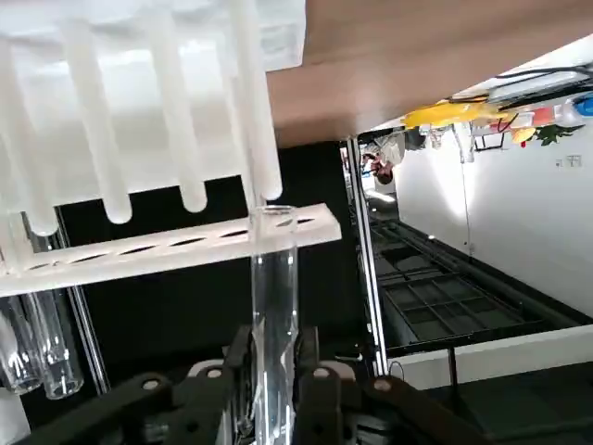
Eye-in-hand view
### Distance from point (160,111) to point (265,226) in centimeters? Tell me briefly.
About 8.1 centimeters.

### Distance from point (167,181) to point (3,276) in centimeters? Tell me briefly.
About 8.2 centimeters.

### Distance from point (56,104) to point (6,288) in centimeters? Tell me briefly.
About 8.4 centimeters.

### Which is nearer to the camera, would you say: point (56,104) or point (163,78)? Tell me briefly.
Point (163,78) sits closer.

### Say the depth of point (160,111). Use centimeters. Tell me briefly.
About 16.8 centimeters.

